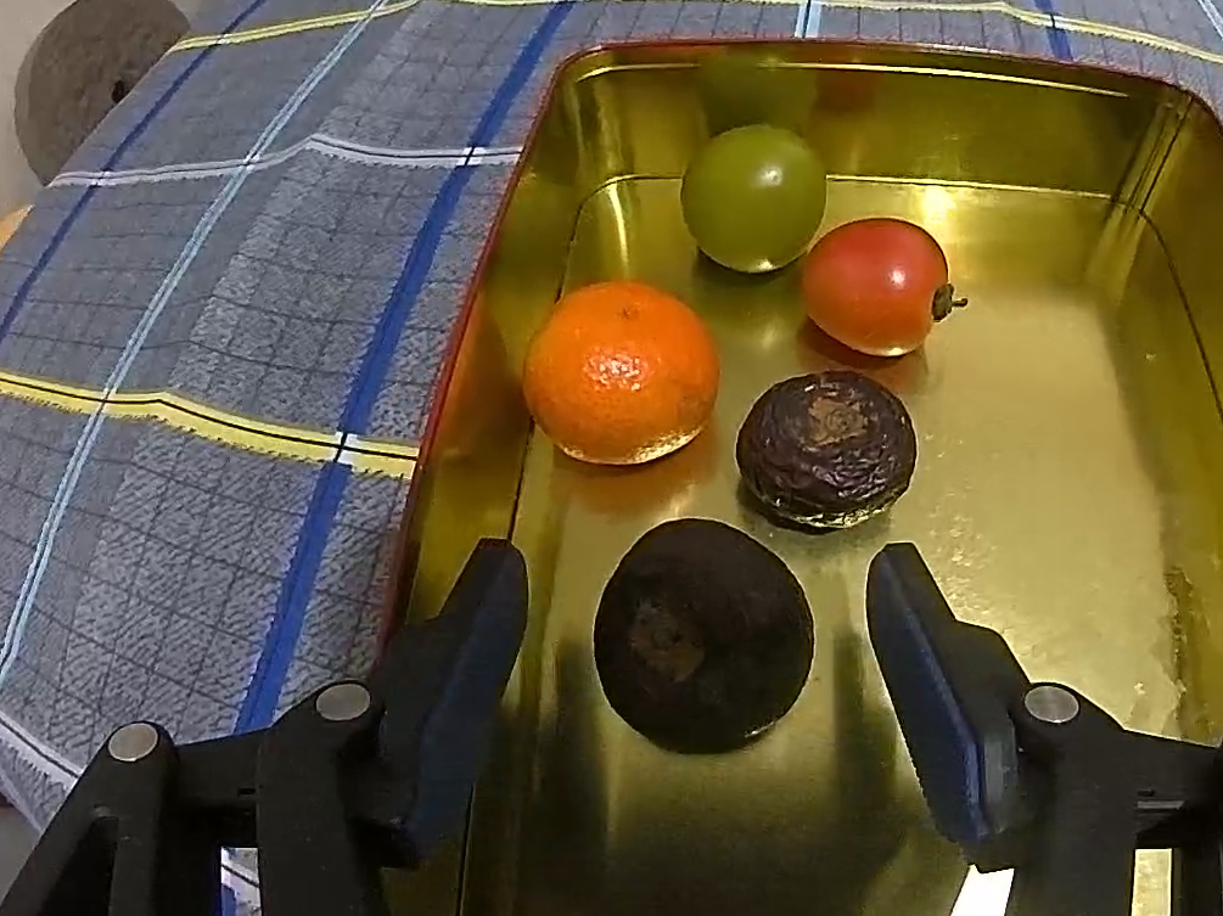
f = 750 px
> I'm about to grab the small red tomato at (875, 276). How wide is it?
About 0.033 metres.
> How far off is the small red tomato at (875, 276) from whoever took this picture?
About 0.161 metres.
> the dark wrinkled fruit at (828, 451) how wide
About 0.035 metres.
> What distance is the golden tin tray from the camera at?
About 0.153 metres.
